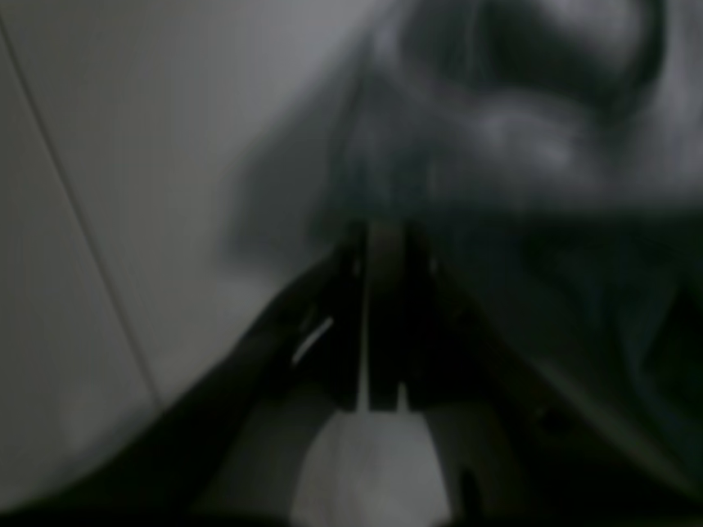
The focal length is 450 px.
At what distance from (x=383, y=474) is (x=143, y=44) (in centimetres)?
15.9

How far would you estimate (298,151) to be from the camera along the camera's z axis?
154mm

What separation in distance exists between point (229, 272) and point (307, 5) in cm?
9.7

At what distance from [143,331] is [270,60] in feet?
0.32

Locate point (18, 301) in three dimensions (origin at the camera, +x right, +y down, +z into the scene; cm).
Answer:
(-9.3, 1.1, 13.0)

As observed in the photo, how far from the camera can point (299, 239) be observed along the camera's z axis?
151mm

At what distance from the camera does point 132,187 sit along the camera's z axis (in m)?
0.14

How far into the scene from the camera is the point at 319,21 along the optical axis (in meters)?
0.16

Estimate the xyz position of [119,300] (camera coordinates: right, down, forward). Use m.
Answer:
(-0.068, 0.011, 0.136)

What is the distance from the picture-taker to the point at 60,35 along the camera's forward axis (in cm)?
13.8

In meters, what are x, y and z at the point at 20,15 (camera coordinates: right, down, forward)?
(-0.096, -0.072, 0.136)

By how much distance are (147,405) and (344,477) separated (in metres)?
0.07

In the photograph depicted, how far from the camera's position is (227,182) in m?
0.15

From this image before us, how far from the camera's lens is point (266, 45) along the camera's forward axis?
153 mm

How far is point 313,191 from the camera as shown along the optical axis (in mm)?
153

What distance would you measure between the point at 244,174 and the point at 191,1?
5.8cm

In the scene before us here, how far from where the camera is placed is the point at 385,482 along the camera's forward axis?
15.0 cm
